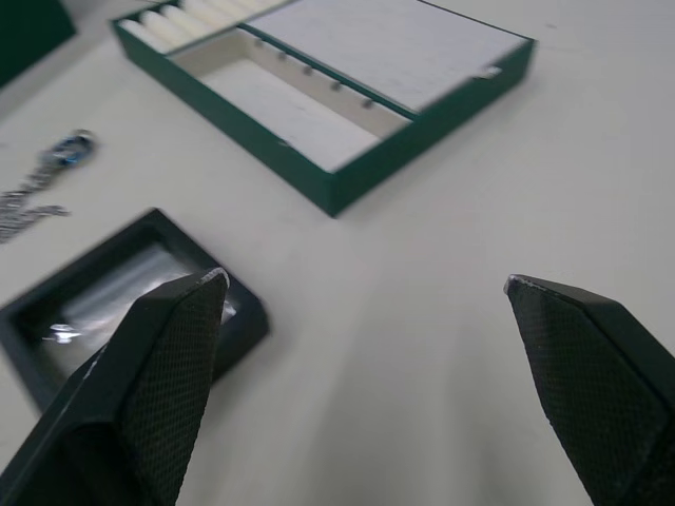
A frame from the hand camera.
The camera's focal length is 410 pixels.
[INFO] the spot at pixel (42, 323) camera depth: 15 centimetres
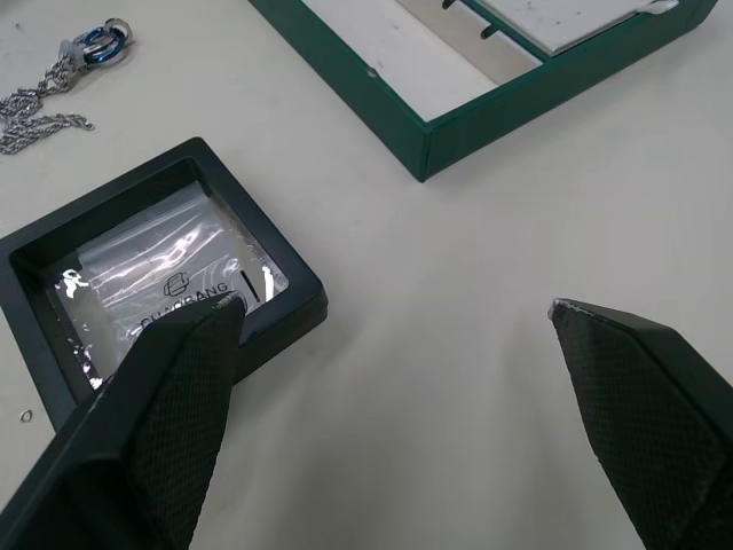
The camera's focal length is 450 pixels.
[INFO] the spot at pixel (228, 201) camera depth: 13 centimetres
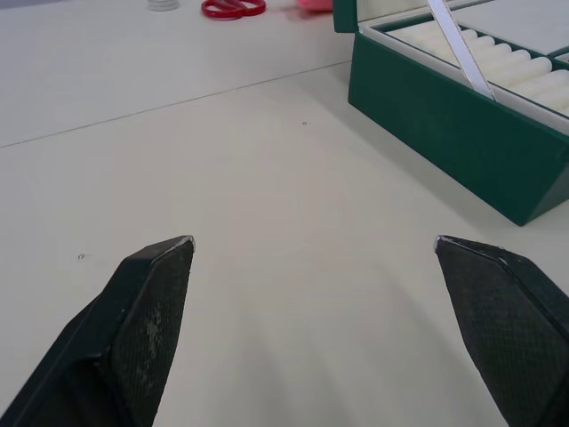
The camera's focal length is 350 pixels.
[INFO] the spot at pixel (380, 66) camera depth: 26 centimetres
